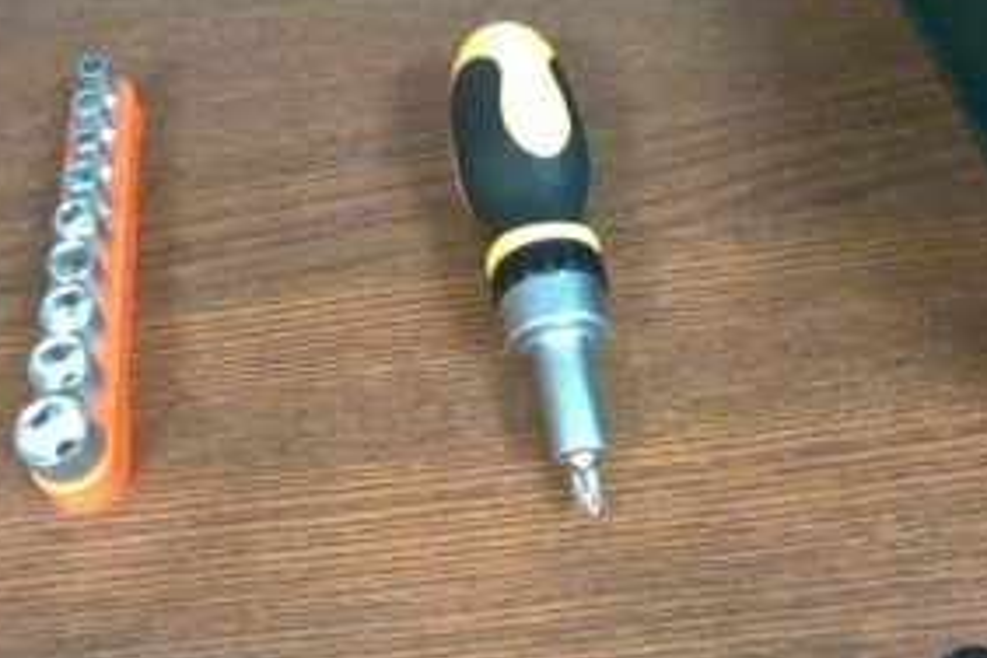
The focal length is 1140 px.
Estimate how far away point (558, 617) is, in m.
0.215
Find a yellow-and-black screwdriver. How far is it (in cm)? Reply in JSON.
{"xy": [519, 134], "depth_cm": 24.7}
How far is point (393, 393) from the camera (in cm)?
24.7
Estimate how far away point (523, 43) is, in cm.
26.1
